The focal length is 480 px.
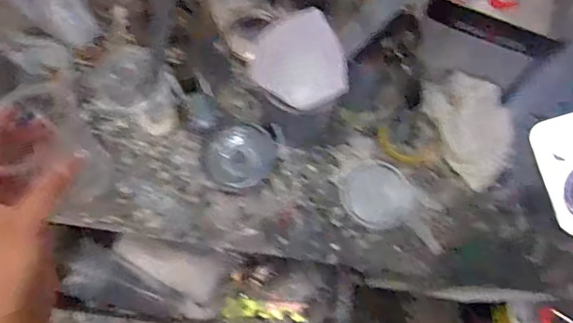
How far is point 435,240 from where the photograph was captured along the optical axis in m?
0.664

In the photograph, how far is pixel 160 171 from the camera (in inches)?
26.92

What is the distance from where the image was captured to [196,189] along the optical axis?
67.8cm

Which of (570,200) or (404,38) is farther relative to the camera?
(404,38)

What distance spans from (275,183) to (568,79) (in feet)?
1.308

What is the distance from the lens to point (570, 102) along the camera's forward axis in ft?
2.025

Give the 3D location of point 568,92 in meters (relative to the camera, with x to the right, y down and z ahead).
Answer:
(0.358, -0.087, 0.606)

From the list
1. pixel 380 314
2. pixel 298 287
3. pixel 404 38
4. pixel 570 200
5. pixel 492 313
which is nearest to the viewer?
pixel 570 200

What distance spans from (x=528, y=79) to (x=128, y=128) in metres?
0.561

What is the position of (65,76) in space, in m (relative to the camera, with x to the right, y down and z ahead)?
(-0.328, -0.126, 0.709)

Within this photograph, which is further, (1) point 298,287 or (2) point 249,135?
(1) point 298,287

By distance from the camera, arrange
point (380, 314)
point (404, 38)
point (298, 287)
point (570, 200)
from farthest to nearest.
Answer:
1. point (380, 314)
2. point (298, 287)
3. point (404, 38)
4. point (570, 200)

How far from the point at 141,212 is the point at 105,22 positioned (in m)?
0.321

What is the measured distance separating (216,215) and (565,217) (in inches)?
16.64

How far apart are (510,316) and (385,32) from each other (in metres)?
0.848

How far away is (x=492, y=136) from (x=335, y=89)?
0.843 feet

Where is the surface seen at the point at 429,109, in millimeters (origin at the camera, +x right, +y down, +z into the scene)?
(206, -75, 689)

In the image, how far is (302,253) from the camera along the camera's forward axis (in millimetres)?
666

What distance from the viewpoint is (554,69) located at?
594 millimetres

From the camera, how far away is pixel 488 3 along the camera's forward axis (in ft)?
1.873

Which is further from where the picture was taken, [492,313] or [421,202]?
[492,313]

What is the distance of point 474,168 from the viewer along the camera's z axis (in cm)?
69.3

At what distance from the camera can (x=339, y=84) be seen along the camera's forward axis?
23.45 inches
